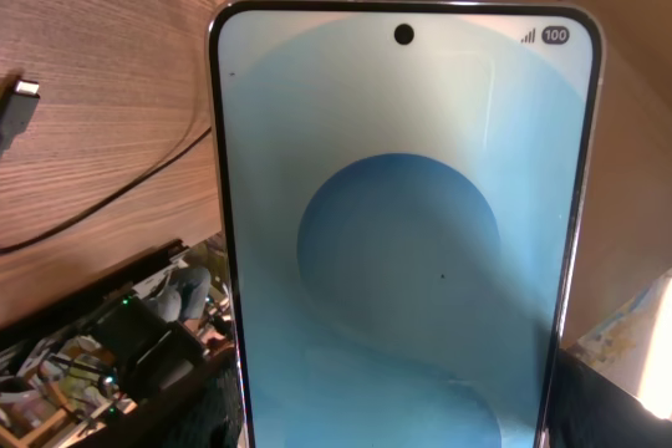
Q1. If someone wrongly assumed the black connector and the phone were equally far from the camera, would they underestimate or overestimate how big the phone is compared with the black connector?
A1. Overestimate

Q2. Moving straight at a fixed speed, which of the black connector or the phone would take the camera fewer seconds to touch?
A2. The phone

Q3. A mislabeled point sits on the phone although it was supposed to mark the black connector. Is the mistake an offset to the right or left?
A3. Right

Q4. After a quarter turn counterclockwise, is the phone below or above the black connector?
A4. Above

